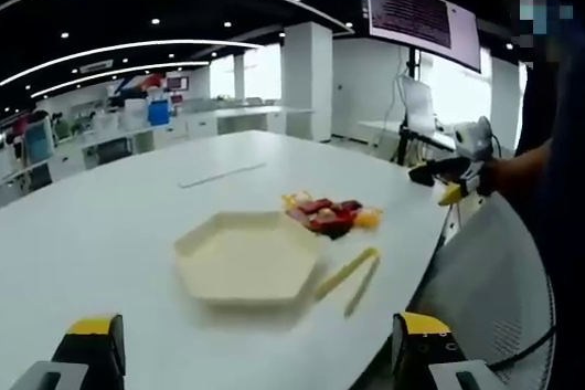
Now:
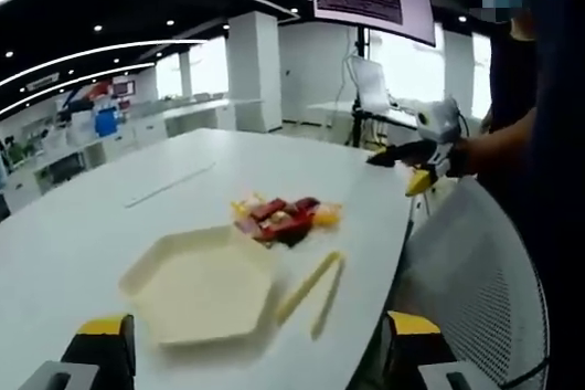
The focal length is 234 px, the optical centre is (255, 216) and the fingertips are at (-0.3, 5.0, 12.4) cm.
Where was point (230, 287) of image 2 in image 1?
[276, 263]
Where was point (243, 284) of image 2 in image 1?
[288, 262]
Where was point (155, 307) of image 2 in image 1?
[203, 270]
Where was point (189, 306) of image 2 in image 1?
[237, 273]
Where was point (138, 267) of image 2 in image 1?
[194, 234]
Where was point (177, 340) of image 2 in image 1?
[222, 298]
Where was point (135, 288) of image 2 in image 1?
[188, 251]
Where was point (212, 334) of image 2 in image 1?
[256, 296]
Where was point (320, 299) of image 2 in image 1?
[355, 285]
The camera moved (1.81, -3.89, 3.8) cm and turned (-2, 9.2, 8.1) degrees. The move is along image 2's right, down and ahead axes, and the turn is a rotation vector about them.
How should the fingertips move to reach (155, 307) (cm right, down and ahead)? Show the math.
Match in image 1: (203, 270)
Lens distortion: too large to triangulate
Depth by eye ≈ 26.8 cm
Right of the camera ≈ -13.1 cm
Down from the camera ≈ 11.9 cm
Offset = (right, down, depth) − fingertips = (-13.1, 11.9, 26.8) − (-0.3, 5.0, 12.4) = (-12.8, 6.9, 14.4) cm
Between the fingers? no
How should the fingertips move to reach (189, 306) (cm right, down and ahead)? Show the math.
Match in image 1: (237, 273)
Lens distortion: too large to triangulate
Depth by eye ≈ 27.1 cm
Right of the camera ≈ -8.4 cm
Down from the camera ≈ 11.3 cm
Offset = (right, down, depth) − fingertips = (-8.4, 11.3, 27.1) − (-0.3, 5.0, 12.4) = (-8.1, 6.3, 14.7) cm
Between the fingers? no
